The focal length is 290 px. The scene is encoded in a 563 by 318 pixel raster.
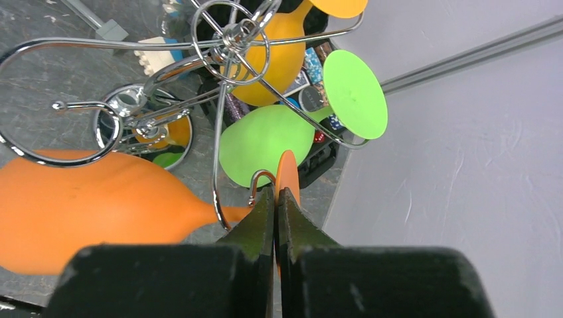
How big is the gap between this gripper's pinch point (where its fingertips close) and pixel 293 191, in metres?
0.012

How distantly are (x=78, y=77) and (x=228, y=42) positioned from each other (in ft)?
1.129

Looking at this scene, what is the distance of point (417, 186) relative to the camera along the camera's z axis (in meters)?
0.562

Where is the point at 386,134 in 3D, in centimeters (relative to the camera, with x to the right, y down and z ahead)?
(26.4, -6.4, 70.9)

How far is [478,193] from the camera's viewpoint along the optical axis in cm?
46.8

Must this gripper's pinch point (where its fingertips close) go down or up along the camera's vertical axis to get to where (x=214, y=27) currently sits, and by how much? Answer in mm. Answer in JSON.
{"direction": "up", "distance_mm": 101}

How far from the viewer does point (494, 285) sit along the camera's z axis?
0.383 metres

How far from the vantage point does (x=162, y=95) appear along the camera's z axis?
45.2 cm

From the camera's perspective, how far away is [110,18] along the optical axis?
436 millimetres

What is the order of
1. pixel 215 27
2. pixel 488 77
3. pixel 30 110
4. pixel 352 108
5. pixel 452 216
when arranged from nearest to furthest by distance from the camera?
pixel 215 27
pixel 352 108
pixel 30 110
pixel 452 216
pixel 488 77

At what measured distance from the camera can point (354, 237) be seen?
0.608 meters

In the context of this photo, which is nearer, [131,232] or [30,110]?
[131,232]

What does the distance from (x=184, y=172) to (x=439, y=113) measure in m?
0.539

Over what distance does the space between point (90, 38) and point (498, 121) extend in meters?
0.690

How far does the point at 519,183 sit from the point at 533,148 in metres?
0.064

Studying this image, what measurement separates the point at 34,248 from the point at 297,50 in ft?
0.821

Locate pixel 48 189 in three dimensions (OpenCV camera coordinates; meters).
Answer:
(-0.127, 0.016, 0.156)

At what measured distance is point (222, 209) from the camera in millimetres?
172

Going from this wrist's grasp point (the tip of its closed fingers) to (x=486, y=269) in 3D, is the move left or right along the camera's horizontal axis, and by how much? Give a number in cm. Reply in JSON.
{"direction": "right", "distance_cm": 29.3}

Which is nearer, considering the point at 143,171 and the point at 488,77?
the point at 143,171

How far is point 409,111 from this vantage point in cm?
69.2

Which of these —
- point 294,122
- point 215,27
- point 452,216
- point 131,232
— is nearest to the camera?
point 131,232

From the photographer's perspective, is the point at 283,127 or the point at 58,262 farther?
the point at 283,127

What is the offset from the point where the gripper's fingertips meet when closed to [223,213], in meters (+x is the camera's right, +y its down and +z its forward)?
(-0.032, 0.015, 0.021)

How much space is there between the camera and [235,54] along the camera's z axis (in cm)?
18.4

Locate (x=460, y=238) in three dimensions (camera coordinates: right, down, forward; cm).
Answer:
(28.5, 12.5, 44.9)

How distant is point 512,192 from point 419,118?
27.1cm
